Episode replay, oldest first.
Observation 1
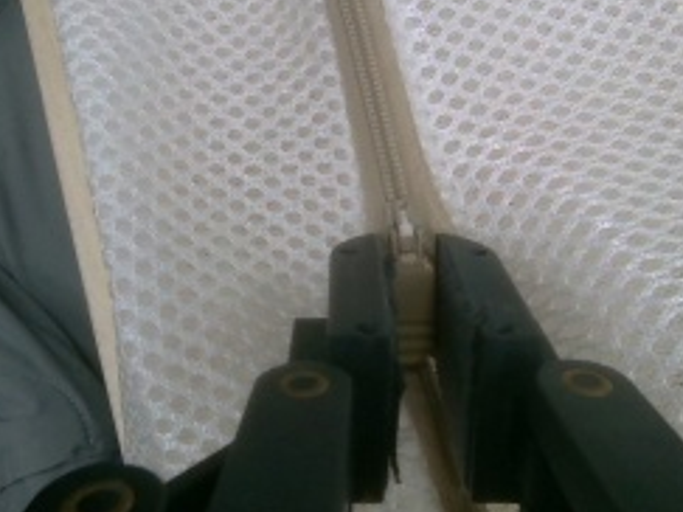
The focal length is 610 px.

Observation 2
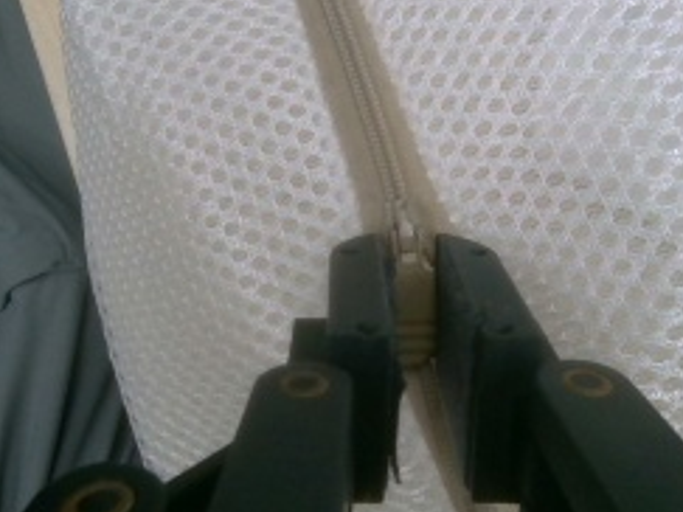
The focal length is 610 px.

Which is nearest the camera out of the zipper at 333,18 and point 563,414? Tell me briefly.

Point 563,414 is the nearer one.

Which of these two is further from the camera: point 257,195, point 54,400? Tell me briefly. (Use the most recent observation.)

Point 54,400, by depth.

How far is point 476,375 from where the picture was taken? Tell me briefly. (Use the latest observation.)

About 2.8 inches from the camera.

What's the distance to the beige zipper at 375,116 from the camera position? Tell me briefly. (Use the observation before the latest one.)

About 4.3 inches from the camera.

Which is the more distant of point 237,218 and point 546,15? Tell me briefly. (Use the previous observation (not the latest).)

Farther: point 546,15

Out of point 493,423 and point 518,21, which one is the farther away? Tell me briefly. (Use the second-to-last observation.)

Looks like point 518,21.

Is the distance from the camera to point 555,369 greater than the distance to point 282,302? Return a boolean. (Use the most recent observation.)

False

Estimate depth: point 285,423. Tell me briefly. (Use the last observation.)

About 2.4 inches from the camera.

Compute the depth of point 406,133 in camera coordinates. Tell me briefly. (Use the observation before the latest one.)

Close to 4.3 inches.

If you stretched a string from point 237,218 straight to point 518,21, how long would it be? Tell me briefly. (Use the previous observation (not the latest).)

Just about 2.9 inches.

